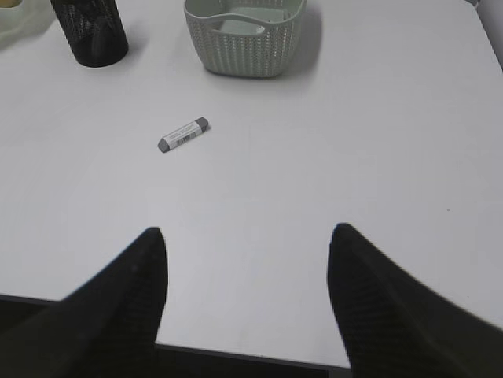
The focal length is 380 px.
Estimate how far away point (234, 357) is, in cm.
31.0
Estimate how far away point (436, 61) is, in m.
0.529
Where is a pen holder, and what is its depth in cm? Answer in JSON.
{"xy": [91, 24], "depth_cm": 50.1}
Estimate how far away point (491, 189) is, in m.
0.398
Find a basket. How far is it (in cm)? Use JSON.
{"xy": [247, 38], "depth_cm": 46.3}
